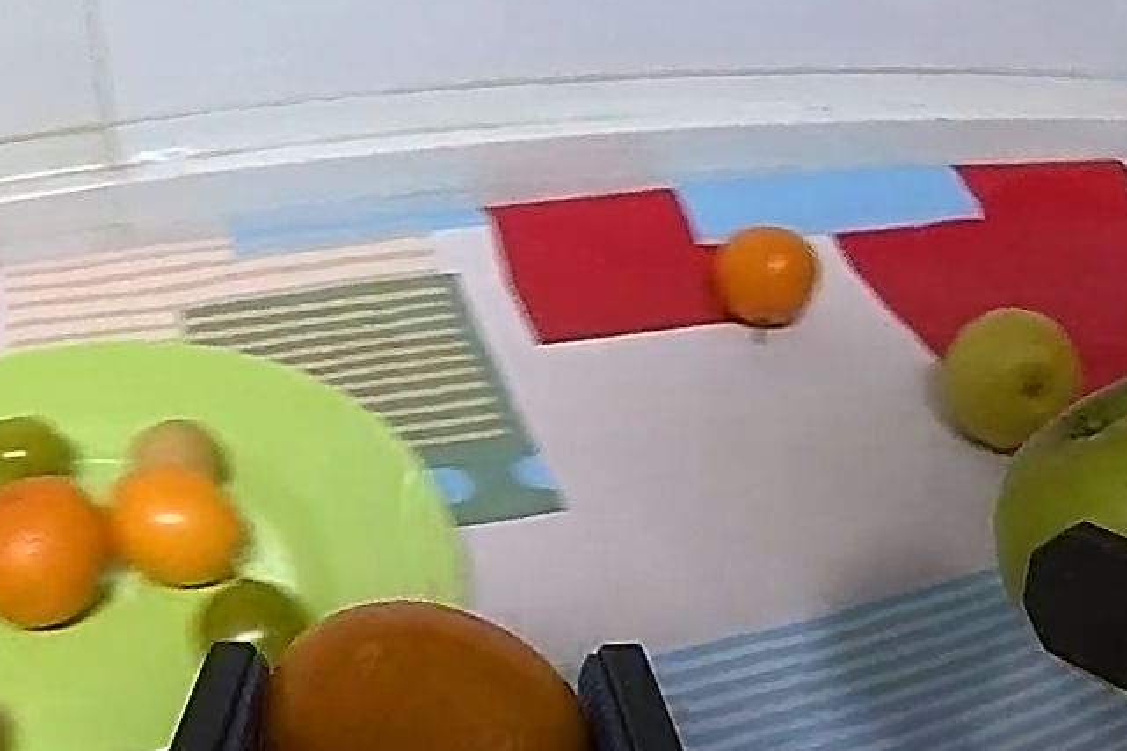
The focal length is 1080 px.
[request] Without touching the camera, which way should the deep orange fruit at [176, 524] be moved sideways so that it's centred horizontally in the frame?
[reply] right
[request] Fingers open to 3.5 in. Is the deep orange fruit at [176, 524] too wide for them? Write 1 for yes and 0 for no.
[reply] 0
